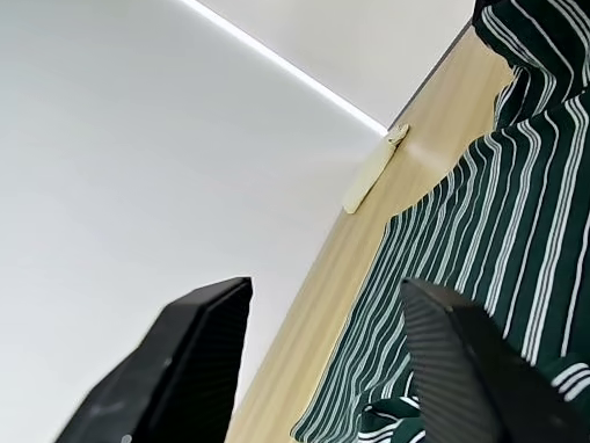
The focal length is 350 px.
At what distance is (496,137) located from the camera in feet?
0.979

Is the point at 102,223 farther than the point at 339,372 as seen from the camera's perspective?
Yes

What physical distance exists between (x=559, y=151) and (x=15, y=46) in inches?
39.01

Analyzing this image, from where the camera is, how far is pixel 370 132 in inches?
38.67

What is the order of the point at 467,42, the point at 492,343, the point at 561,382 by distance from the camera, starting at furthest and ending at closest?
the point at 467,42 > the point at 561,382 > the point at 492,343

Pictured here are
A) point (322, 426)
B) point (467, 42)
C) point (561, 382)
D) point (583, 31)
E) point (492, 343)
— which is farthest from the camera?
point (467, 42)

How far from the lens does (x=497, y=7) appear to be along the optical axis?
238mm

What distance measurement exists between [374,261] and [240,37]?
782mm

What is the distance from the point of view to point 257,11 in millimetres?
913

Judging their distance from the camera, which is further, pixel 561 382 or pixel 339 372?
pixel 339 372

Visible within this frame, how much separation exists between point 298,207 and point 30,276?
0.529 metres

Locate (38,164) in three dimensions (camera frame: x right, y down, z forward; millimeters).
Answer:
(-488, -108, 717)

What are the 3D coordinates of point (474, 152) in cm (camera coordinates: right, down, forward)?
(17.1, -6.5, 32.8)

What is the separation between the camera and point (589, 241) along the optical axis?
0.162m

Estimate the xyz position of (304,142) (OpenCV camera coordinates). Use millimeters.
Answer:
(25, -202, 913)

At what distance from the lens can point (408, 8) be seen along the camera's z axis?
29.49 inches

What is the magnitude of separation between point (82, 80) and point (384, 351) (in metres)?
0.842

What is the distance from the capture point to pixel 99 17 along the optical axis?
875 millimetres

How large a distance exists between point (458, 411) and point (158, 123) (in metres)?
0.865

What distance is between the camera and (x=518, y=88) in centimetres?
28.3

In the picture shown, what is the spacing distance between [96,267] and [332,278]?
1.445 feet

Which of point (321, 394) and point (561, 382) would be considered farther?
point (321, 394)

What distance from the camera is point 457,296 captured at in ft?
0.253
